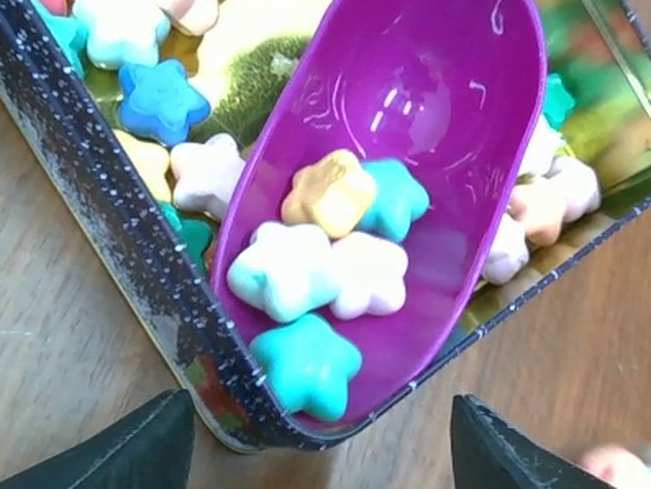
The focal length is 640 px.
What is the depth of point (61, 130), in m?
0.13
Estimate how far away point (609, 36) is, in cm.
21.2
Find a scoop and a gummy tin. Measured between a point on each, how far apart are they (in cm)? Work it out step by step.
Scoop: at (420, 71), depth ≈ 17.2 cm
Gummy tin: at (628, 125), depth ≈ 21.9 cm
Difference in the image plane ≈ 7.7 cm
Depth difference = 21.9 - 17.2 = 4.7 cm
Straight-line distance = √(difference in the image plane² + depth difference²) = √(7.7² + 4.7²) = 9.0 cm
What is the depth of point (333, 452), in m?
0.18
